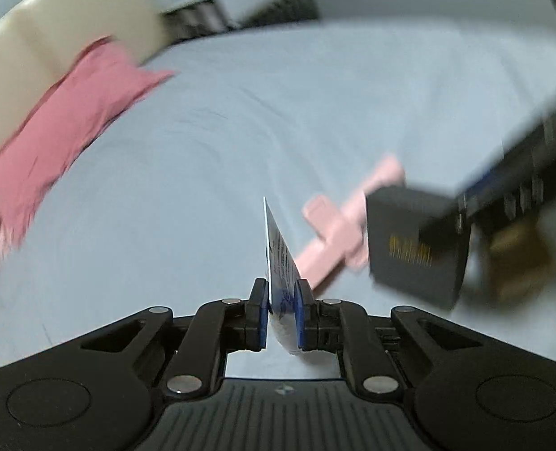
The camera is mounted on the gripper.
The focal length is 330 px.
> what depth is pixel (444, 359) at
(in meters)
I'd say 0.065 meters.
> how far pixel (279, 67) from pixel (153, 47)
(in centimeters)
About 82.1 centimeters.
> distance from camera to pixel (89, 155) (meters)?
It's roughly 0.766 meters from the lens.
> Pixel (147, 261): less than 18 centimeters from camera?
no
